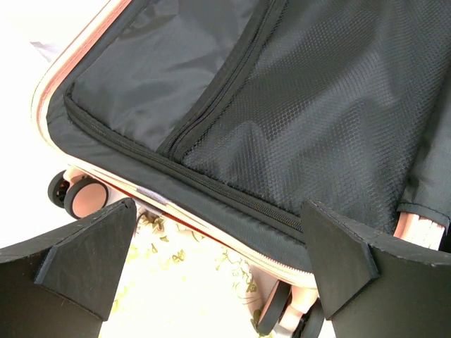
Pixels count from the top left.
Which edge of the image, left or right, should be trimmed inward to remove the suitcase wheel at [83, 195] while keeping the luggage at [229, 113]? left
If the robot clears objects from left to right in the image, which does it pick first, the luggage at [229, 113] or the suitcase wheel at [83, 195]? the suitcase wheel
